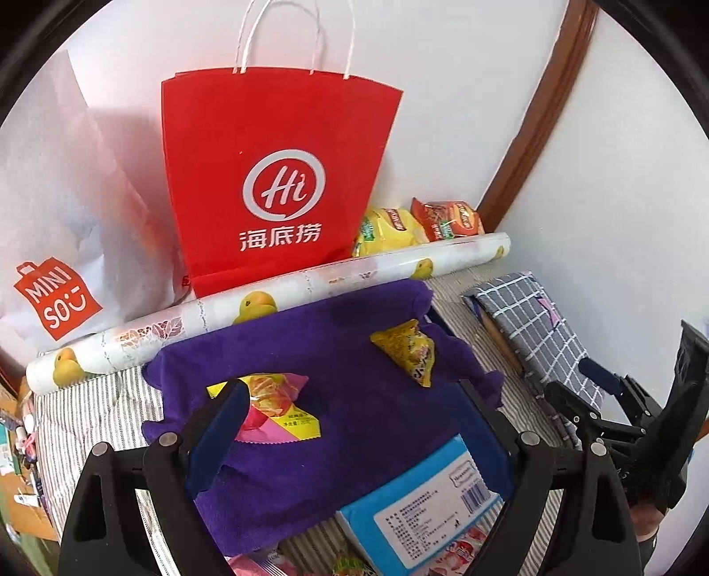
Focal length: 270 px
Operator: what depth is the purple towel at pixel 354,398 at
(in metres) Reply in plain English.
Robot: The depth of the purple towel at pixel 354,398 is 0.29 meters.
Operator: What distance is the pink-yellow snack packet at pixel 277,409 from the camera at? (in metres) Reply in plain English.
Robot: From the lens, the pink-yellow snack packet at pixel 277,409 is about 0.20 meters away.
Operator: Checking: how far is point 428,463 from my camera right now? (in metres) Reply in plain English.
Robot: The camera is separated from point 428,463 by 0.20 meters.
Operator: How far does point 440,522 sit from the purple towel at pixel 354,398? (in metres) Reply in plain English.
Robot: In the real scene, the purple towel at pixel 354,398 and point 440,522 are separated by 0.16 meters, point to point.
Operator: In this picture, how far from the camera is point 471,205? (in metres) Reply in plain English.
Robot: The photo places point 471,205 at a depth of 0.63 meters.
